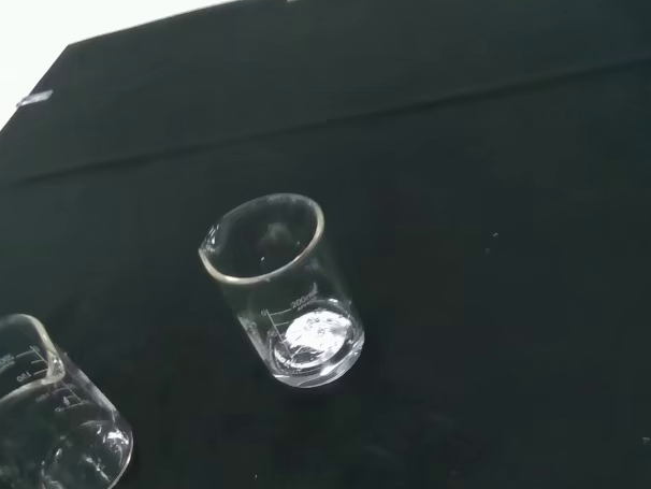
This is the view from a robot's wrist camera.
> What's the depth to the surface at (642, 311), in cm? A rough figure will do.
36 centimetres
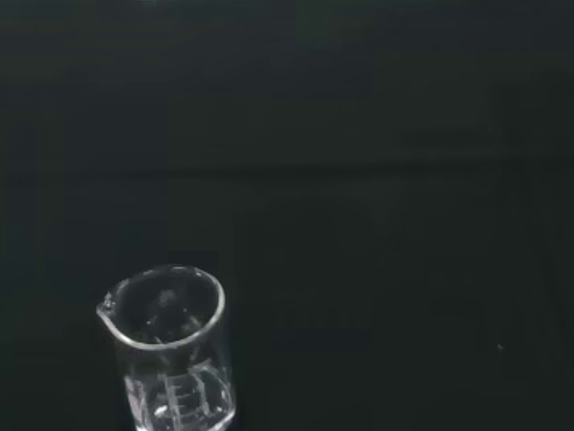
> What's the depth to the surface at (140, 198), in cm? A rough figure will do.
80 centimetres
